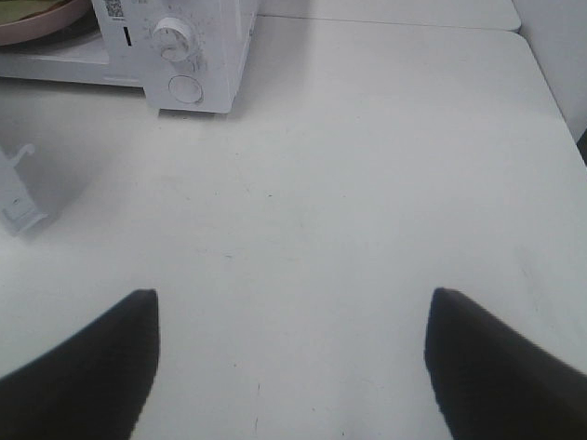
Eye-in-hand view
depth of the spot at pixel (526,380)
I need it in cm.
About 7.9 centimetres from the camera.
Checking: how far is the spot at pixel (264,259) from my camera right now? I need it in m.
0.419 metres.
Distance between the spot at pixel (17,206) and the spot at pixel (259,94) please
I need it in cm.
They're about 28.7 centimetres apart.
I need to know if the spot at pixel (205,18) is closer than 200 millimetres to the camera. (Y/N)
N
